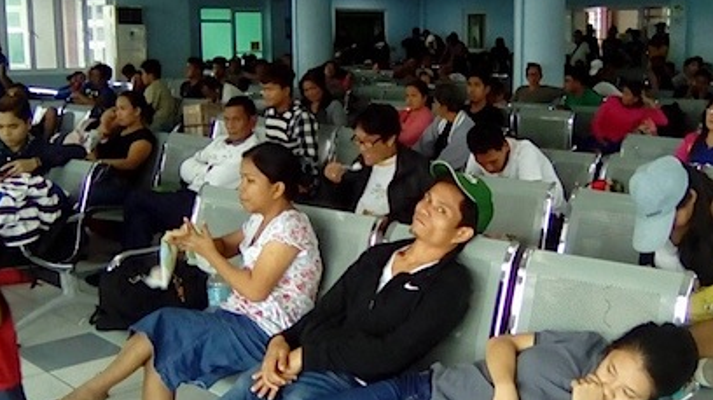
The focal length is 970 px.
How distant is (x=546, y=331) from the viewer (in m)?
2.44

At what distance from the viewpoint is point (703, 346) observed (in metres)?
2.50

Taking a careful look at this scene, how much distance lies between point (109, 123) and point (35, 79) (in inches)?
421

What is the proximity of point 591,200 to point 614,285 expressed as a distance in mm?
1020

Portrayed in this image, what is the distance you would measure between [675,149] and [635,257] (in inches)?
72.9

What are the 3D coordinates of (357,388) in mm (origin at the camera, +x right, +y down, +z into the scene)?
(4, 487, 2517)

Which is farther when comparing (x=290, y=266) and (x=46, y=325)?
(x=46, y=325)

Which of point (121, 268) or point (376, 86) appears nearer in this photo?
point (121, 268)

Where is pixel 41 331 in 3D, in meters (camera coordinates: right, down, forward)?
(-1.46, 0.61, 4.64)

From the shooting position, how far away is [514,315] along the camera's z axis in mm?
2586

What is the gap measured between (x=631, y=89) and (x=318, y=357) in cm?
473

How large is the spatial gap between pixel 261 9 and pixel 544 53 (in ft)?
43.0

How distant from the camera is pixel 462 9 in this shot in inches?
899

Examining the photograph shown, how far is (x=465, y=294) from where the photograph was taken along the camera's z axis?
2.60 meters

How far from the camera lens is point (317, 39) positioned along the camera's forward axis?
41.7 feet

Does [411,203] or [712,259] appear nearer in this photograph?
[712,259]

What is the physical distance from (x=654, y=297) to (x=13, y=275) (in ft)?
10.7

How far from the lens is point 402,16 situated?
2374 cm

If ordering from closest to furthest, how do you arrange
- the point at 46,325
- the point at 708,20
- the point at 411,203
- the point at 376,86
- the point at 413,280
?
the point at 413,280
the point at 411,203
the point at 46,325
the point at 376,86
the point at 708,20

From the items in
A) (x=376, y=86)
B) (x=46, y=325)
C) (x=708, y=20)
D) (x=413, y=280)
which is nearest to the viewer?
(x=413, y=280)

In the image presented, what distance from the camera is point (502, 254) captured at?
104 inches

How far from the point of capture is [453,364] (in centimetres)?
268

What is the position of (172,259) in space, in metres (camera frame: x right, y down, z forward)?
(-0.61, 0.20, 3.30)
